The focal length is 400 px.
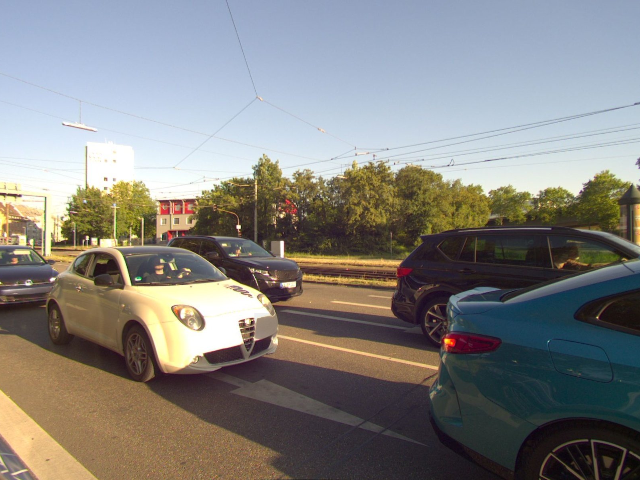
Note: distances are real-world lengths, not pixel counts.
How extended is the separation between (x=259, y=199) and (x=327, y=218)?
15752mm

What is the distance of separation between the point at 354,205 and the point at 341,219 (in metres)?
3.68

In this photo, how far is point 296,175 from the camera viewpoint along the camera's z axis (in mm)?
57486

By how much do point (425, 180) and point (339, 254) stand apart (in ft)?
43.0

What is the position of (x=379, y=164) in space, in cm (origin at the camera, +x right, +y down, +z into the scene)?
(709, -878, 4817)

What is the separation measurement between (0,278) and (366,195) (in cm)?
4108

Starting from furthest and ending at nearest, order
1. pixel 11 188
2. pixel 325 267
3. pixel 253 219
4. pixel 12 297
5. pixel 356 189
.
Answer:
pixel 253 219
pixel 356 189
pixel 11 188
pixel 325 267
pixel 12 297

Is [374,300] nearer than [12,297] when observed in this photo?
No

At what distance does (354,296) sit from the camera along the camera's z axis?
37.6 feet

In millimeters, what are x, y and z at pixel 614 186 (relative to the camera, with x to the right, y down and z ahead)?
(52065, -9248, 72903)

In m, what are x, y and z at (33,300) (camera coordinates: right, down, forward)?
(-6.36, 1.31, 8.62)

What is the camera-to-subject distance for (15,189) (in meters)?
35.4

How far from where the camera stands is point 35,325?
709 cm

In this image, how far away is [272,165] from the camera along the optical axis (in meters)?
62.4

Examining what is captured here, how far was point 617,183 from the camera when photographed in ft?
239

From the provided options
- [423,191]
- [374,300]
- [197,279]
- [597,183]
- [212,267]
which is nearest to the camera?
[197,279]

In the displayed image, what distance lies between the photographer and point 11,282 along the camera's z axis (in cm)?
836

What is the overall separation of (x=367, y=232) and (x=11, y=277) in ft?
147

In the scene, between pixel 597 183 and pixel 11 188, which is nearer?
pixel 11 188

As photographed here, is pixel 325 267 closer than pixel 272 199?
Yes

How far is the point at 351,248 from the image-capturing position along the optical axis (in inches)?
1928

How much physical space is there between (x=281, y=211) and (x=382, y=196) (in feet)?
49.0

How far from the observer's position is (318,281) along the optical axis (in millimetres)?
14922
